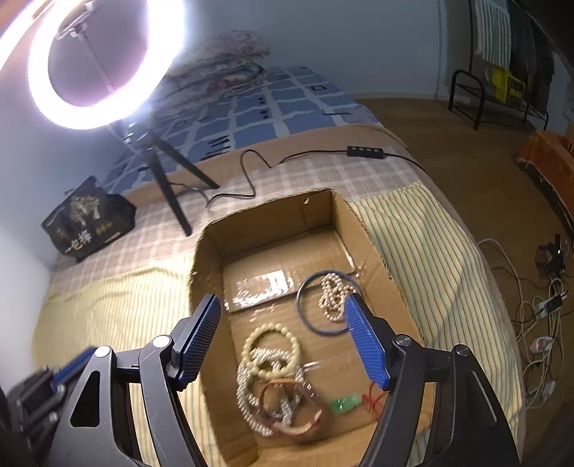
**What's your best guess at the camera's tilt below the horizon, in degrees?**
Roughly 49 deg.

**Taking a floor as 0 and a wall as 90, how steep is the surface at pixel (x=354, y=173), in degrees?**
Roughly 0 deg.

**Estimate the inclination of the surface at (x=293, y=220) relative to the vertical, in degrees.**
Roughly 7 deg.

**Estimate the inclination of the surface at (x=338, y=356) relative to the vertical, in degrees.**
Roughly 89 deg.

